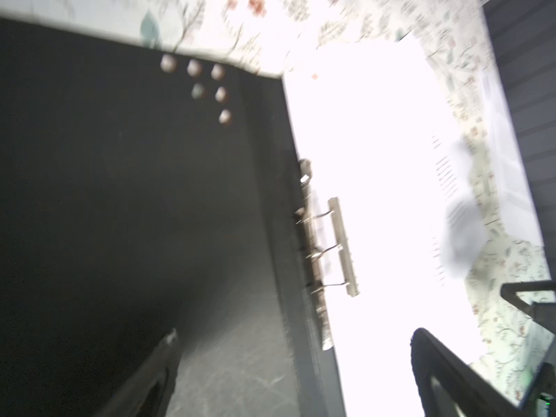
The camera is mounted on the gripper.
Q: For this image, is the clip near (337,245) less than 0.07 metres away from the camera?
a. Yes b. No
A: b. No
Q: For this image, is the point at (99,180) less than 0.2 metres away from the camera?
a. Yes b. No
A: a. Yes
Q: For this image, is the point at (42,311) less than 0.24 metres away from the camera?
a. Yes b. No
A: a. Yes
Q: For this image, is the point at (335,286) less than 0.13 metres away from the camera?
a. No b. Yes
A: a. No
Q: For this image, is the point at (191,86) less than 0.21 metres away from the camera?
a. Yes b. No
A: a. Yes
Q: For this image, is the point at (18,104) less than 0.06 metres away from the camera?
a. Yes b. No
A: b. No
